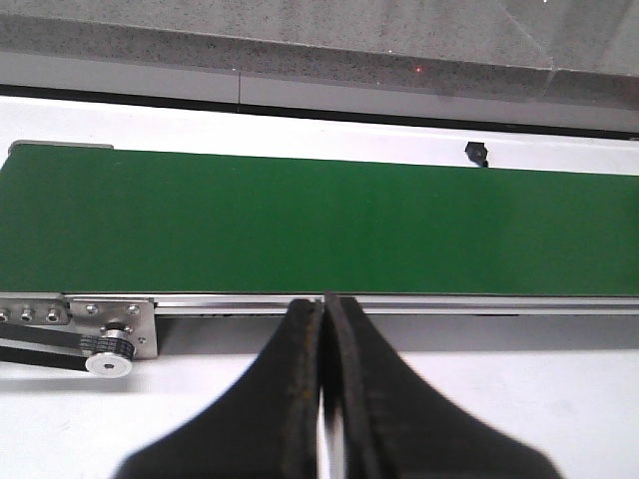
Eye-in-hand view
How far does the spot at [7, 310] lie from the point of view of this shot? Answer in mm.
about 297 mm
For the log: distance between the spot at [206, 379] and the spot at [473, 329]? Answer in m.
about 0.221 m
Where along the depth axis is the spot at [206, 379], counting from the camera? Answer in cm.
about 34.9 cm
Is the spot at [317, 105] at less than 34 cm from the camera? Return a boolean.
false
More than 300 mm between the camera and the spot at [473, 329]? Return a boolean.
true
